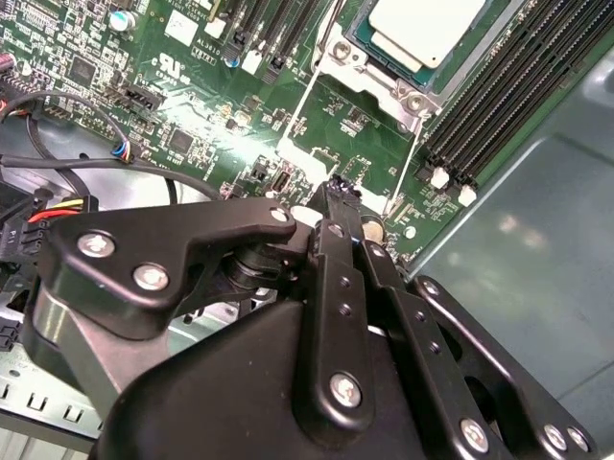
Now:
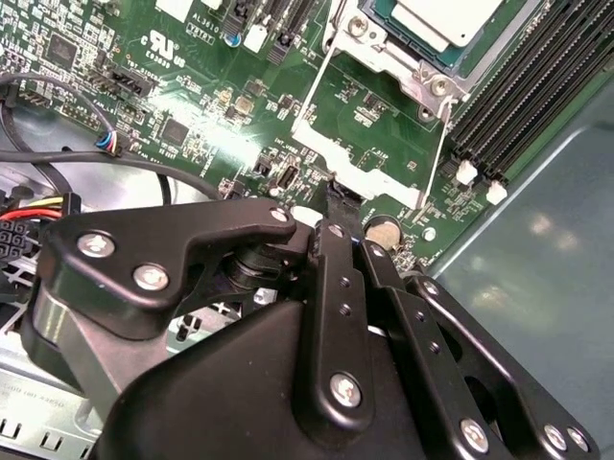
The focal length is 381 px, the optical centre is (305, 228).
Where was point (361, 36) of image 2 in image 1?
[344, 59]
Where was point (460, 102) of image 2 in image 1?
[434, 115]
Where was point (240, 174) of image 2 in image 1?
[239, 179]
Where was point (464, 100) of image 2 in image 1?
[437, 113]
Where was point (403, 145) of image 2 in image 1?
[384, 152]
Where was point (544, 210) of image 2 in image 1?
[511, 211]
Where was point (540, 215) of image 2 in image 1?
[508, 215]
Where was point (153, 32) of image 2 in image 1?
[162, 54]
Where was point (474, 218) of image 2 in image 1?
[450, 217]
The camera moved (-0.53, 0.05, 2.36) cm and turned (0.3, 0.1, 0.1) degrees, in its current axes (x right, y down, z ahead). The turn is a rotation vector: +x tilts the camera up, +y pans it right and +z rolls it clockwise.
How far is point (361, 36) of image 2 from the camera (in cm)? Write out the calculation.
In image 1: (344, 59)
Lens distortion: small
With the camera's turn undone = (344, 59) rotated by (-0.3, -0.1, -0.1) degrees = (343, 61)
Disparity in y = 61 − 36 = 25 px
Pixels from centre = 61 − 228 = -167 px
Depth = (focal length × move down − pixels from centre × move ahead) ÷ disparity = (381 × 0.05 − (-167) × 2.36) ÷ 25 = (19.05 − (-394.12)) ÷ 25 = 413.17 ÷ 25 = 16.5 cm
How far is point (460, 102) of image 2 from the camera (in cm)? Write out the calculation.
In image 1: (434, 115)
Lens distortion: small
With the camera's turn undone = (434, 115) rotated by (-0.3, -0.1, -0.1) degrees = (433, 117)
Disparity in x = 433 − 460 = -27 px
Pixels from centre = 433 − 305 = 128 px
Depth = (focal length × move right − pixels from centre × move ahead) ÷ disparity = (381 × (-0.53) − 128 × 2.36) ÷ (-27) = (-201.93 − 302.08) ÷ (-27) = -504.01 ÷ (-27) = 18.7 cm
